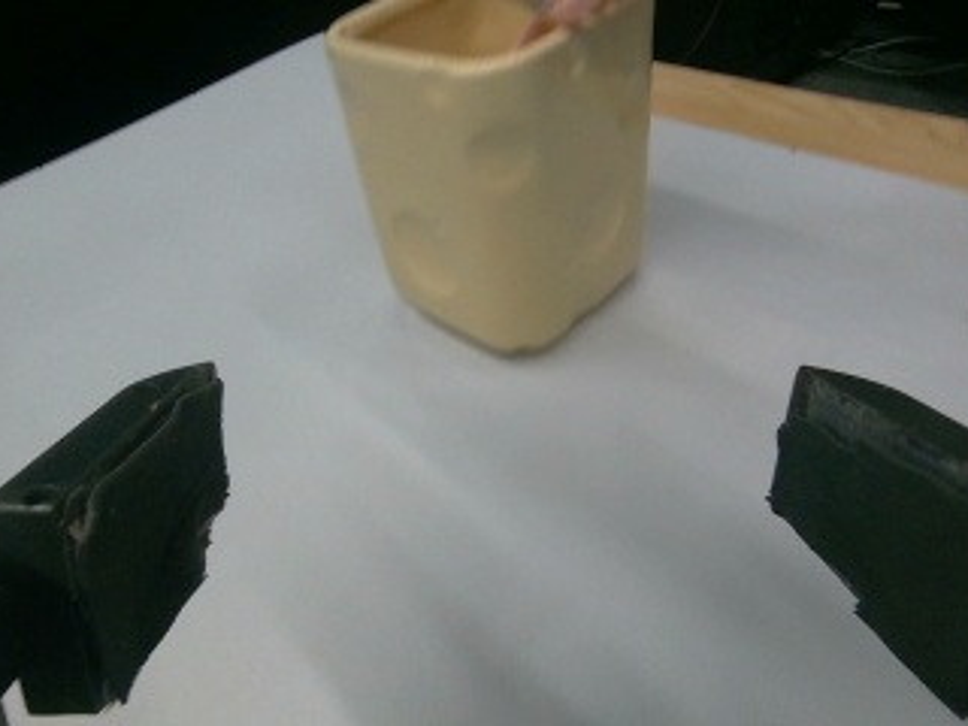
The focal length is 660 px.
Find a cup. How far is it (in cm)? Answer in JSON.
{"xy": [497, 161], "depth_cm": 18.1}
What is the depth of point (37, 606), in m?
0.06
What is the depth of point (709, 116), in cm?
37.4
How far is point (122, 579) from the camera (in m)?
0.07
